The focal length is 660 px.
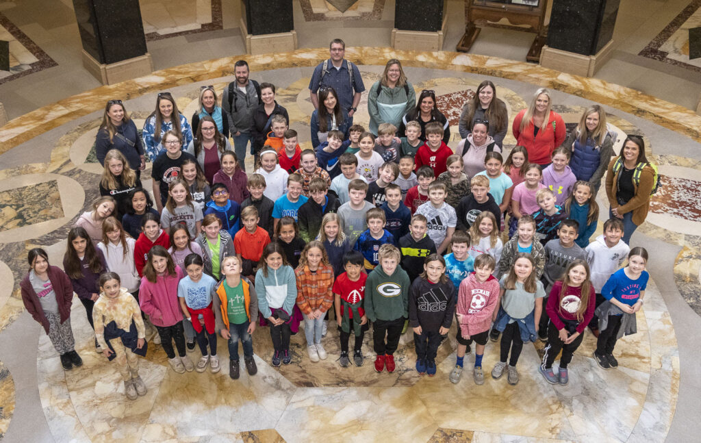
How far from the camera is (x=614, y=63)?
39.9 feet

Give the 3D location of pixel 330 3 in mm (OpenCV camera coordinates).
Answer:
(-440, -4905, 14828)

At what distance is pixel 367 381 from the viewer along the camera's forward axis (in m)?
6.25

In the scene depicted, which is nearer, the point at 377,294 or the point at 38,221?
the point at 377,294

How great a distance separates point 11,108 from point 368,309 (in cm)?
820

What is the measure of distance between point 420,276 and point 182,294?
210 cm

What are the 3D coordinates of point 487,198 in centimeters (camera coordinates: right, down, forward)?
(134, -22, 643)

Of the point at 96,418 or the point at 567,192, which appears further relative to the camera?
the point at 567,192

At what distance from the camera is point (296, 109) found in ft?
35.8

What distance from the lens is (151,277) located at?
5727 mm

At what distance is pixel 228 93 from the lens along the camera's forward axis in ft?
27.0

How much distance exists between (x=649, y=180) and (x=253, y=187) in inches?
156

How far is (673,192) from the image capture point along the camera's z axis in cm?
891

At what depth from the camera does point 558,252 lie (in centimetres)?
607

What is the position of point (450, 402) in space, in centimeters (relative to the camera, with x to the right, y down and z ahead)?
(91, 166, 601)

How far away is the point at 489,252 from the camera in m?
6.08

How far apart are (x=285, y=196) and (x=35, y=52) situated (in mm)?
8707

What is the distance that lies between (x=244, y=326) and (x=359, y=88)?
4.03 metres

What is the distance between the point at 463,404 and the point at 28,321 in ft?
15.1

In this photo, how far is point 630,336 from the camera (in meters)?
6.74

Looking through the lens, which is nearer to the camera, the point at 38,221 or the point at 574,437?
the point at 574,437

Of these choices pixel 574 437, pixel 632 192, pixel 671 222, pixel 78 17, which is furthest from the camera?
pixel 78 17

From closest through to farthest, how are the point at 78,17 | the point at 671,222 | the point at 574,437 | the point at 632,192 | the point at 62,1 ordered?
the point at 574,437
the point at 632,192
the point at 671,222
the point at 78,17
the point at 62,1
